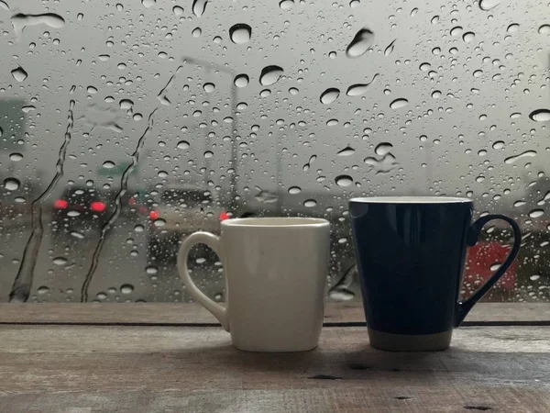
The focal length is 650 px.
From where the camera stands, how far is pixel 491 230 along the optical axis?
0.93 m

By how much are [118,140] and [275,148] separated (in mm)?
226

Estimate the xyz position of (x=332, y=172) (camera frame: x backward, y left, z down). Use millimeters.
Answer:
(-931, -82, -49)

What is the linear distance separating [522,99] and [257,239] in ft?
1.80

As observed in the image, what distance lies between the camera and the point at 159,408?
44 cm

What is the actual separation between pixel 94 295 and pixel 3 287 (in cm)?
13

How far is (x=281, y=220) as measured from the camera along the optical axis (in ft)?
2.14

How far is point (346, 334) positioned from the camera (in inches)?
25.6

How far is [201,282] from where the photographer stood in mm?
938

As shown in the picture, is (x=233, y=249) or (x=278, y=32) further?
(x=278, y=32)

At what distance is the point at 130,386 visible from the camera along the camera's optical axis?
0.49 metres

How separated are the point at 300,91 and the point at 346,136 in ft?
0.30

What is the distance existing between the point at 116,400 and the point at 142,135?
21.1 inches

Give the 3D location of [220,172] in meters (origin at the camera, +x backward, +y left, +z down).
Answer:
(-0.93, 0.08, -0.05)

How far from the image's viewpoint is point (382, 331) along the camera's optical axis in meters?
0.60

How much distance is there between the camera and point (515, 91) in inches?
36.7

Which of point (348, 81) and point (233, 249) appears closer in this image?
point (233, 249)

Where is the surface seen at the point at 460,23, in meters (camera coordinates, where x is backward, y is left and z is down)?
(-0.93, -0.27, -0.26)

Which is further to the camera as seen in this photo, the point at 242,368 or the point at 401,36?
the point at 401,36

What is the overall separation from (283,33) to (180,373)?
0.56 meters

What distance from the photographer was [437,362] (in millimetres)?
555
